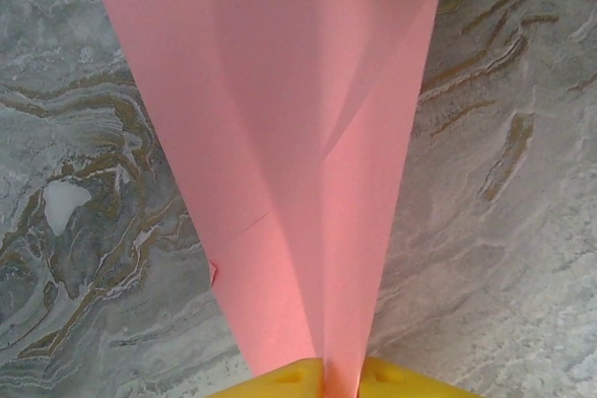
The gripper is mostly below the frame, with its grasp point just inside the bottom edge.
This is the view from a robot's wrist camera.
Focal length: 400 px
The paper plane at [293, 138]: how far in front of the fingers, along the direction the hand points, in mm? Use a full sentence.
Along the gripper's pointing direction, the paper plane at [293, 138] lies ahead of the fingertips by 47 mm.
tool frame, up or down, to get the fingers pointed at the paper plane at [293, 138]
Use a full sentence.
To aim directly at the paper plane at [293, 138], the end effector must shift, in its own frame, up.
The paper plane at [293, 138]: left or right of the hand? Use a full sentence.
Measured against the claw, the paper plane at [293, 138] lies left.
